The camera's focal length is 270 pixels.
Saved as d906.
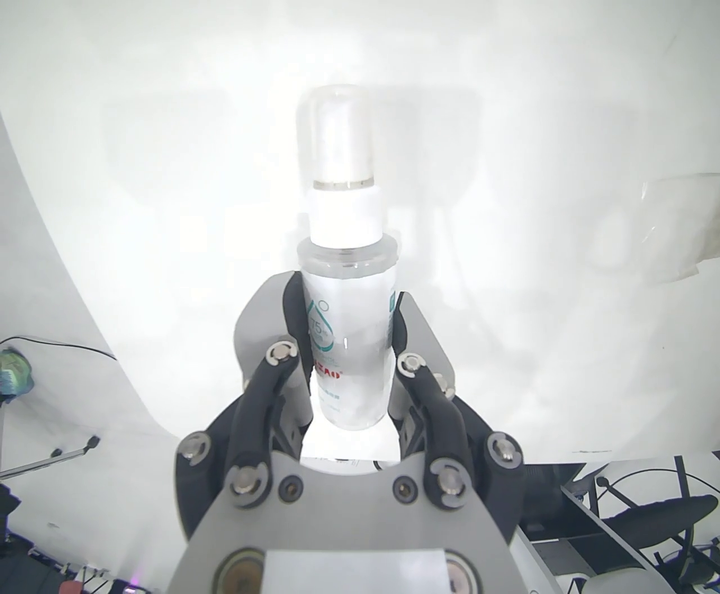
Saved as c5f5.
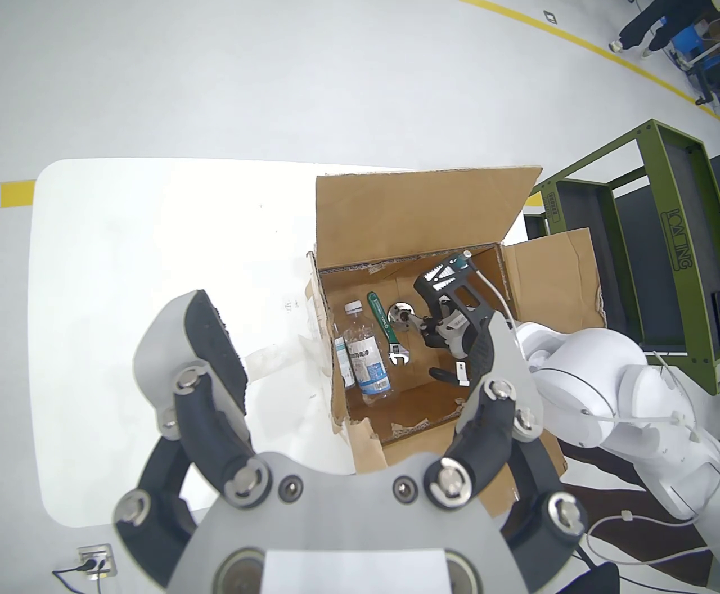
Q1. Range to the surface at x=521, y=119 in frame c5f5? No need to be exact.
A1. Around 161 centimetres

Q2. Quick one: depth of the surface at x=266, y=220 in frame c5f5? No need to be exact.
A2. Around 50 centimetres

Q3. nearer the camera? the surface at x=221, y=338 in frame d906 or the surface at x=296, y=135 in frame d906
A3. The surface at x=296, y=135 in frame d906

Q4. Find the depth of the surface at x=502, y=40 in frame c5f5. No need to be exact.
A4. Around 168 centimetres

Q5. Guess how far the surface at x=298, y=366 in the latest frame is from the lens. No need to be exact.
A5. Around 48 centimetres

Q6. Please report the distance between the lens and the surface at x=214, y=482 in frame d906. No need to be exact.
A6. Around 6 centimetres

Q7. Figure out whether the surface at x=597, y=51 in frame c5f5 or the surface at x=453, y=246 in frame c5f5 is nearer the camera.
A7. The surface at x=453, y=246 in frame c5f5

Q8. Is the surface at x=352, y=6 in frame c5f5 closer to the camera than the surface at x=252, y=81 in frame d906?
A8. Nope

